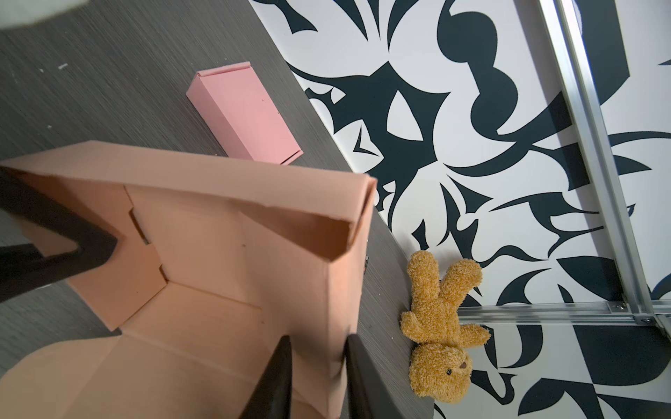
the pink box at (x=227, y=93) vertical misalignment, end effector frame ... up: 8 cm
the pink box at (x=227, y=93) lateral offset from jaws ... left: 13 cm
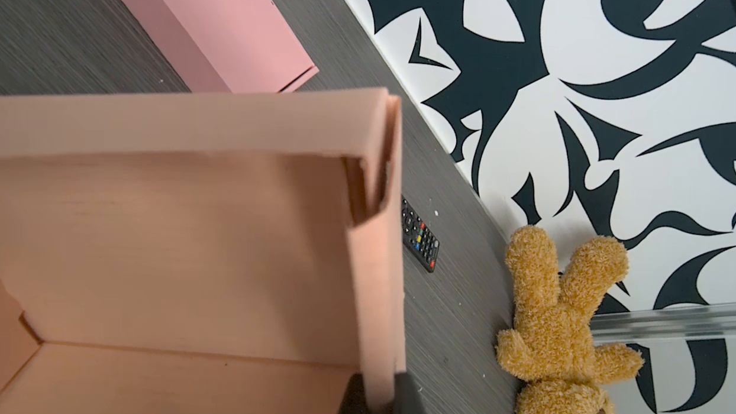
the black remote at (x=420, y=242) lateral offset from jaws ... right: 5 cm
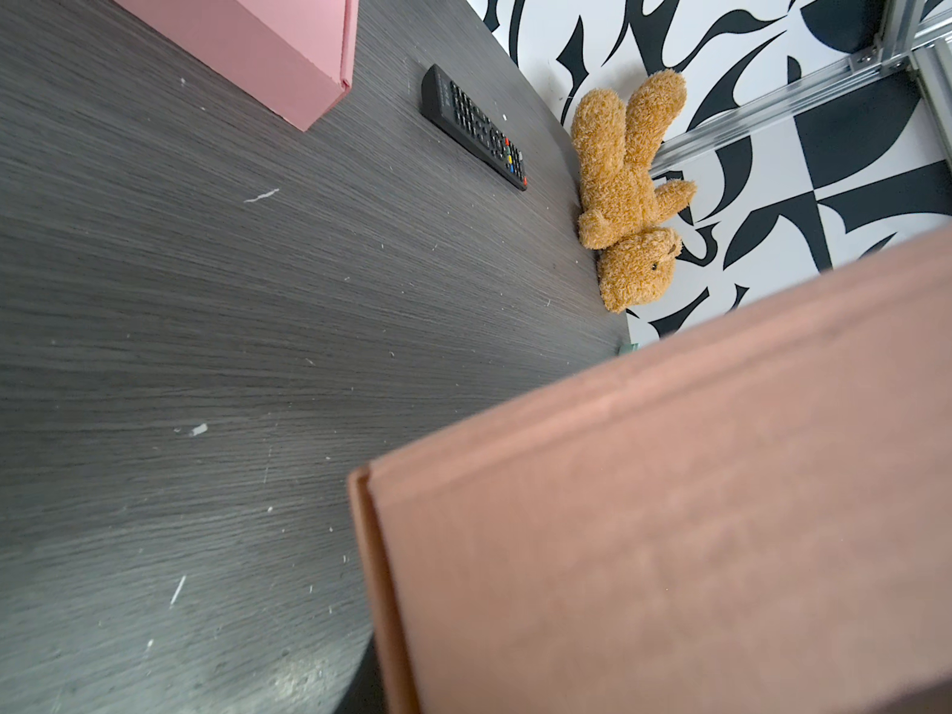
the pink box at (x=280, y=46) lateral offset from jaws ... left: 8 cm
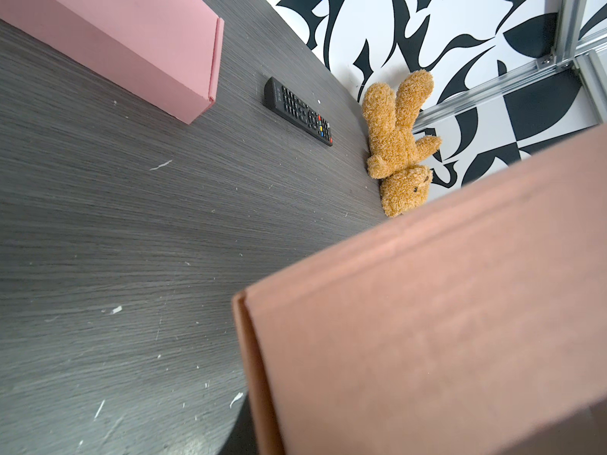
the pink box at (x=150, y=43) lateral offset from jaws ... left: 11 cm
